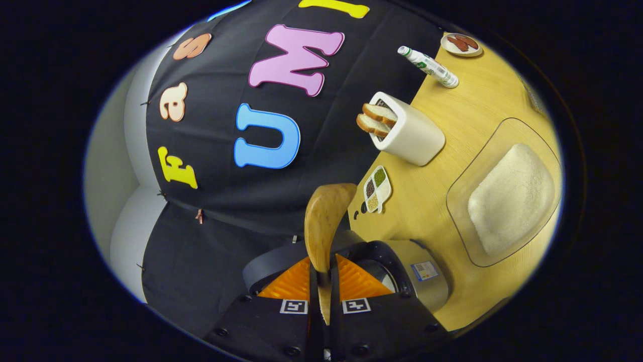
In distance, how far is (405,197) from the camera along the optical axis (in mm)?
461

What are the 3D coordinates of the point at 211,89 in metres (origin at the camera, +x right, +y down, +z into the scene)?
(-0.490, -0.477, 0.459)

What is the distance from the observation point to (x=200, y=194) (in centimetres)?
73.3

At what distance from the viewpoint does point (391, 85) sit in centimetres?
49.2

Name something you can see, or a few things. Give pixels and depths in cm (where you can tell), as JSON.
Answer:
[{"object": "rice cooker", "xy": [422, 281], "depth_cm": 17.9}, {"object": "small plate", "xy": [462, 44]}, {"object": "table", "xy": [452, 141], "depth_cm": 29.9}, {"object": "wooden spoon", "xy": [323, 221], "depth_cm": 10.4}]

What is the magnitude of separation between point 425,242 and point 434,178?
193mm

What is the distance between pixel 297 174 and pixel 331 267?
667 mm

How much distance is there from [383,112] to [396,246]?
13.64 inches

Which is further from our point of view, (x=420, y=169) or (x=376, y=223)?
(x=376, y=223)

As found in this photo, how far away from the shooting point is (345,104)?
0.570m

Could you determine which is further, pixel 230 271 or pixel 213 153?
pixel 230 271

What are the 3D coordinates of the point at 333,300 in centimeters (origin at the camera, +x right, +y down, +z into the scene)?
(0.7, 7.5, 6.9)

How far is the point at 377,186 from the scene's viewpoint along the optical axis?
0.608 meters

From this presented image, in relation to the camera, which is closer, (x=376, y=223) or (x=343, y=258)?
(x=343, y=258)

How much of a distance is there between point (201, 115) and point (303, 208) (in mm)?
745

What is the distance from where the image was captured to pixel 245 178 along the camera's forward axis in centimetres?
72.0

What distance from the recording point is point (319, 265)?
0.107 m

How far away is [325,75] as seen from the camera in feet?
1.582
